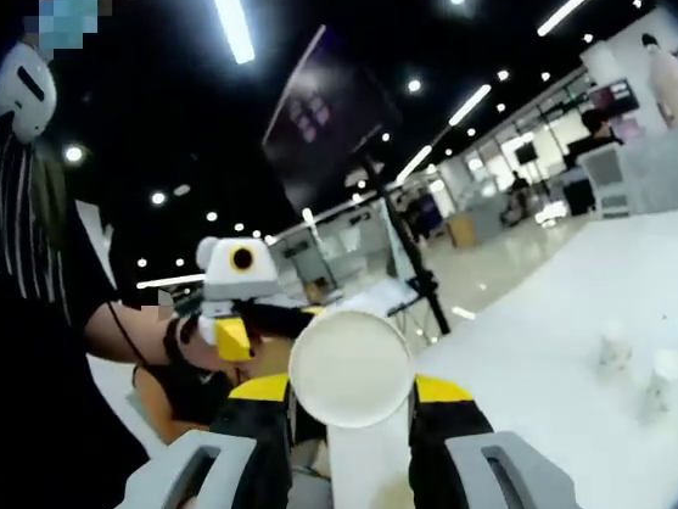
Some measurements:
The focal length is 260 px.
(1) From this vantage point, how far off is the surface at <312, 217>?
Solution: around 5.95 meters
(2) Estimate how far from the lens the surface at <213, 85> is.
Solution: around 1.75 meters
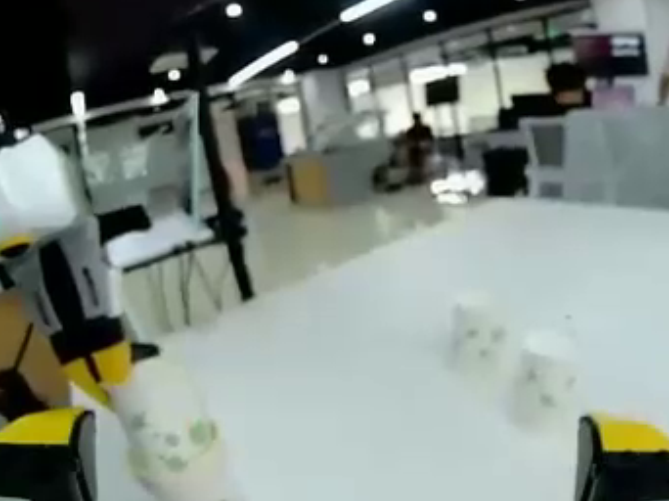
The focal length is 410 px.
(3) From this vantage point, how far off is the surface at <624, 323>?
Solution: around 0.44 meters
(4) Estimate how far from the lens the surface at <343, 96> is.
Solution: around 5.65 meters
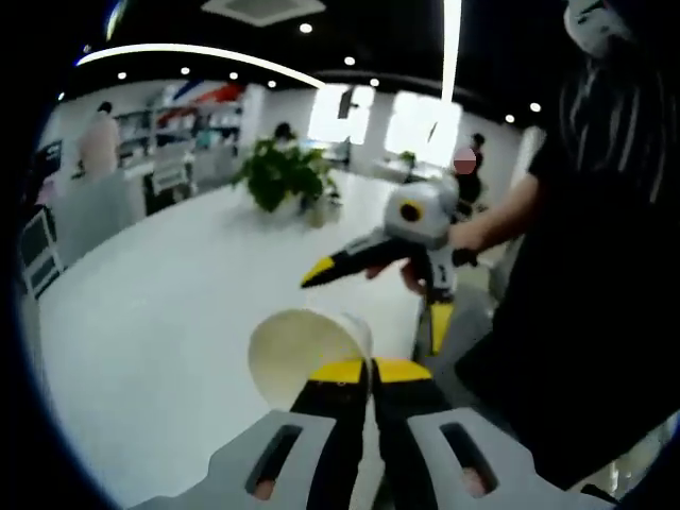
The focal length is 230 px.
(5) From this vantage point, how far off is the surface at <373, 216>?
Solution: around 1.06 meters
(6) Estimate how far from the lens the surface at <361, 84> is.
Solution: around 4.36 meters
